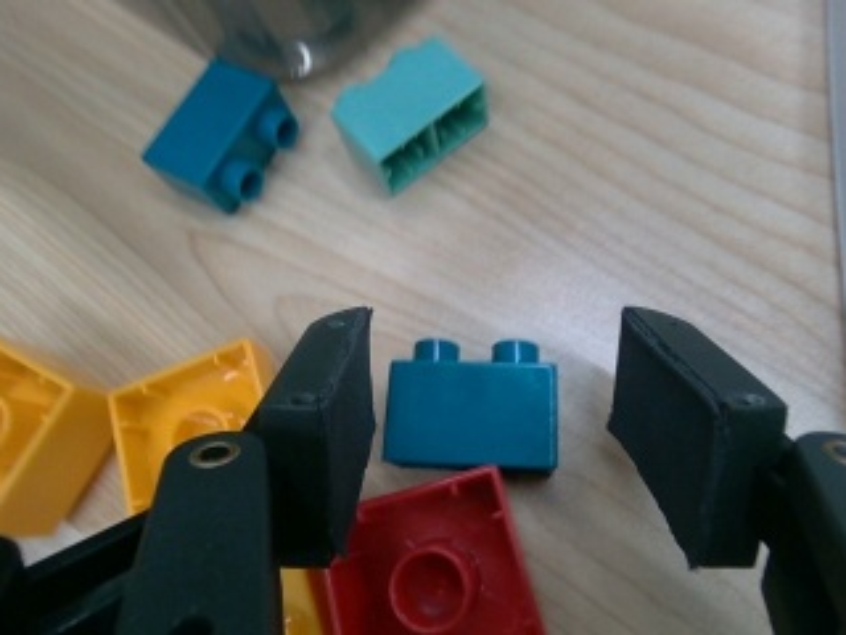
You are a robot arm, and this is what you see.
<question>Was the camera aimed too far left to have the blue brick at [233, 123] centred?</question>
<answer>no</answer>
<question>If this photo were flipped left to right, would the red block at [432, 575] appear to the left or right of the blue brick at [233, 123]?</question>
<answer>left</answer>
